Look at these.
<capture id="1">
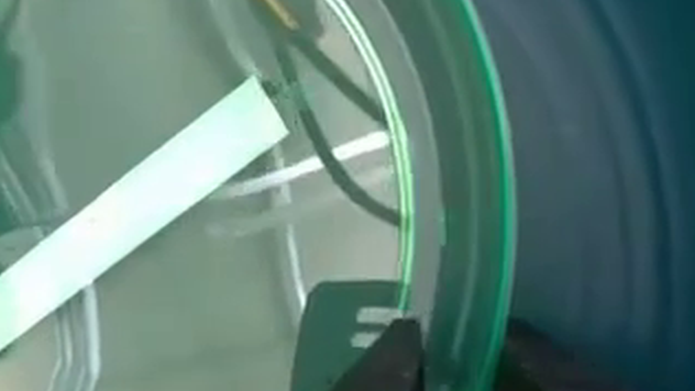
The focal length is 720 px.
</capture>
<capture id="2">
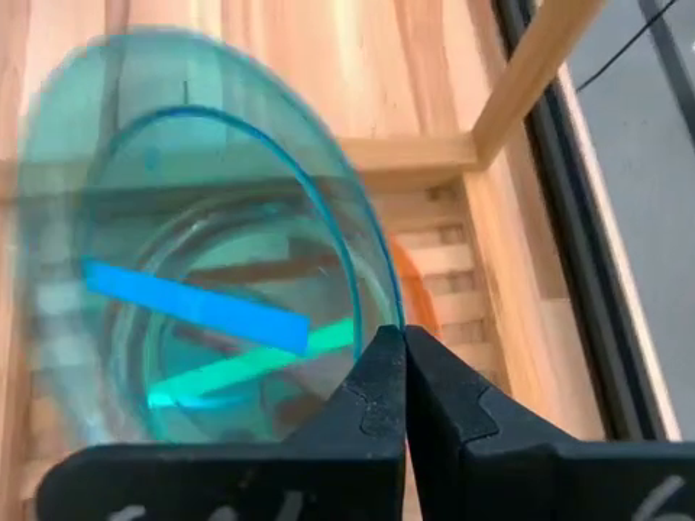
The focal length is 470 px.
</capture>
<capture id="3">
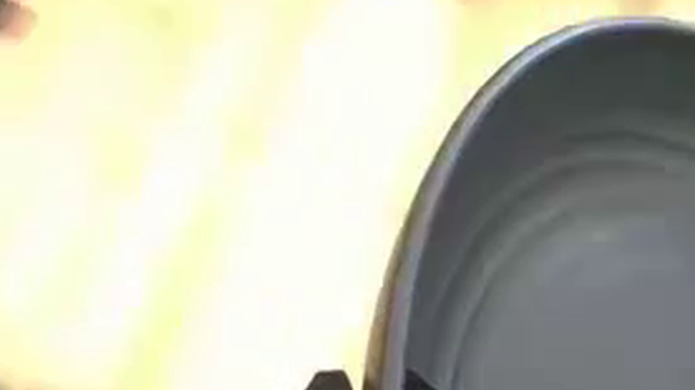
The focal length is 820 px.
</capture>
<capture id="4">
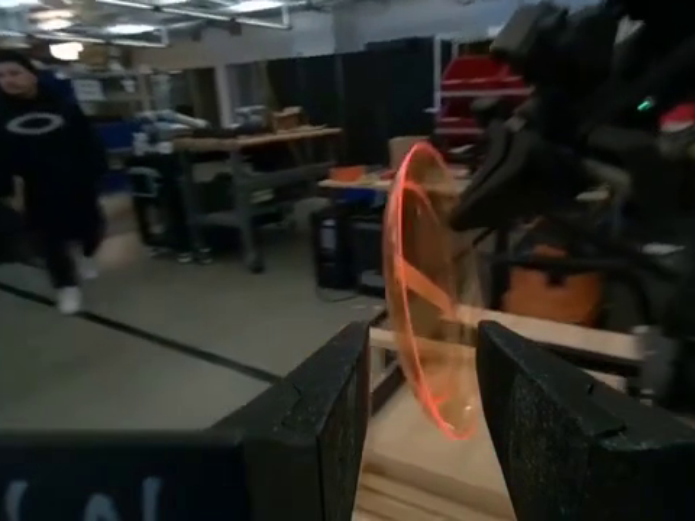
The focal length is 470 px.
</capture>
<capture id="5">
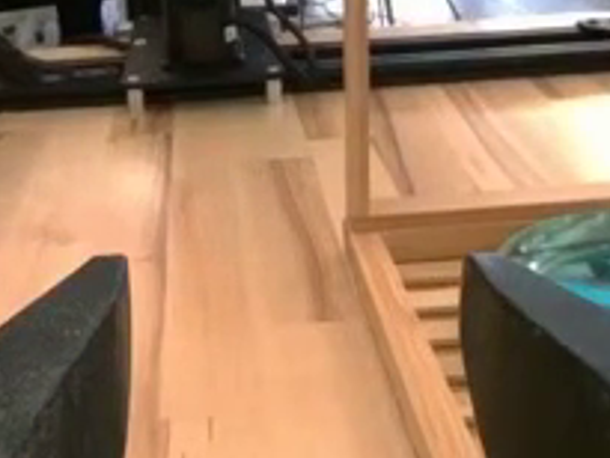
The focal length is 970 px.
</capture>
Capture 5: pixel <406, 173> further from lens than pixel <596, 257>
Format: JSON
{"estimate": true}
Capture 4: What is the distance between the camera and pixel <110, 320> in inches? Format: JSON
{"estimate_in": 131.5}
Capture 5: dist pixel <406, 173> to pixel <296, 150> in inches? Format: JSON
{"estimate_in": 3.2}
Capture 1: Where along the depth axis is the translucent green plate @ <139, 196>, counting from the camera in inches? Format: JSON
{"estimate_in": 5.1}
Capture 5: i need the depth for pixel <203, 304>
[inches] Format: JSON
{"estimate_in": 18.8}
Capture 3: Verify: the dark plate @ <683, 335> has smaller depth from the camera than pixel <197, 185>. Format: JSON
{"estimate": true}
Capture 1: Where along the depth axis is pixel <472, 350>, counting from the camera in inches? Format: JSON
{"estimate_in": 4.3}
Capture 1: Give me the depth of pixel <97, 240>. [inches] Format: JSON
{"estimate_in": 5.2}
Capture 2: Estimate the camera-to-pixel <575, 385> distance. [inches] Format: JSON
{"estimate_in": 9.5}
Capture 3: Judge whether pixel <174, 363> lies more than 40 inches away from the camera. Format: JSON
{"estimate": false}
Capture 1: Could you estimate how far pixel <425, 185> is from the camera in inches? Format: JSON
{"estimate_in": 4.4}
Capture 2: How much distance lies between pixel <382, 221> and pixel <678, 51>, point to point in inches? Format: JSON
{"estimate_in": 69.8}
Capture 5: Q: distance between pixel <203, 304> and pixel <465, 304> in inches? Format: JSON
{"estimate_in": 14.7}
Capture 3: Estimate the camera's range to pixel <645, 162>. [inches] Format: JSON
{"estimate_in": 6.4}
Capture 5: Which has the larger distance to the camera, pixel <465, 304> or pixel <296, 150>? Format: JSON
{"estimate": "pixel <296, 150>"}
